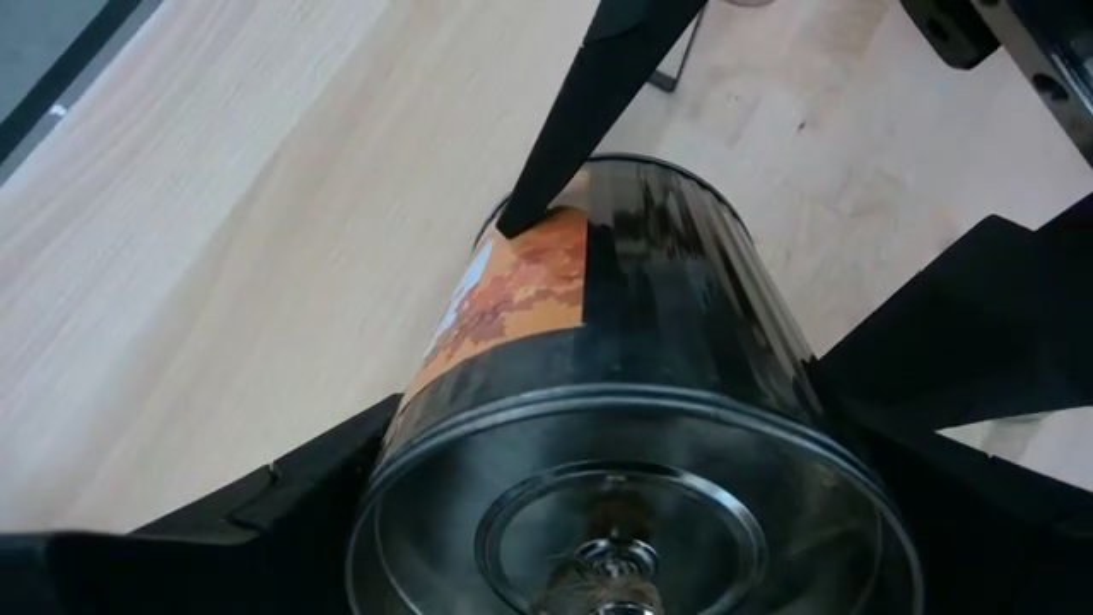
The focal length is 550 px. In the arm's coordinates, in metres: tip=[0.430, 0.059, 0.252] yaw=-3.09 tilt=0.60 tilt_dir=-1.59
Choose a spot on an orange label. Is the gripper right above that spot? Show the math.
Orange label: at (518, 299)
Where the gripper would land: (601, 410)
Error right in the image ~ -0.016 m
Error up in the image ~ 0.013 m
Image right, in the arm's axes = (cos(yaw), sin(yaw)) = (cos(-3.09), sin(-3.09)) = (-0.999, -0.052)
Image up, in the arm's axes = (-sin(yaw), cos(yaw)) = (0.052, -0.999)
Move = error right * image right + error up * image up = -0.016 * (-0.999, -0.052) + 0.013 * (0.052, -0.999) = (0.017, -0.012) m
New position = tip + move = (0.430, 0.059) + (0.017, -0.012) = (0.447, 0.047) m
Length of the move = sqrt(0.017**2 + (-0.012)**2) = 0.021 m
Lined up (within 0.02 m)? 0.021 >= 0.02, so no
